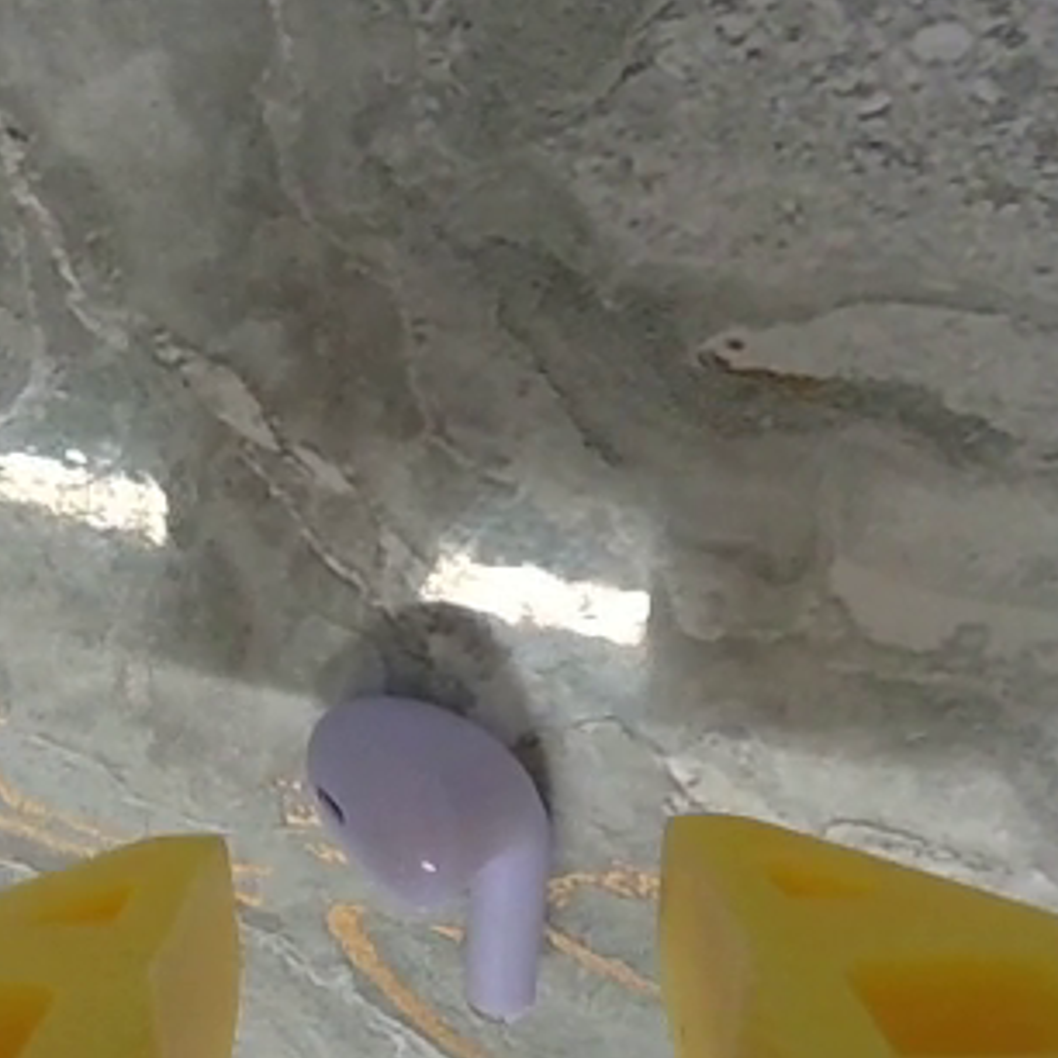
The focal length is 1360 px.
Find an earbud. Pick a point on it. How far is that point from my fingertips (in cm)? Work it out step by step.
Where the fingertips would meet: pixel (446, 885), depth ≈ 9.4 cm
Earbud: pixel (430, 803), depth ≈ 10.2 cm
Ahead = object depth - fingertip depth = 10.2 - 9.4 = 0.8 cm
Right of the fingertips ≈ -0.1 cm
Down from the fingertips ≈ -0.3 cm
Straight-line distance = √(ahead² + right² + down²) = √(0.8² + (-0.1)² + (-0.3)²) = 0.9 cm
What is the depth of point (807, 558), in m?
0.098
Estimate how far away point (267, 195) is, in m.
0.091
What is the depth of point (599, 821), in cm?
10.9
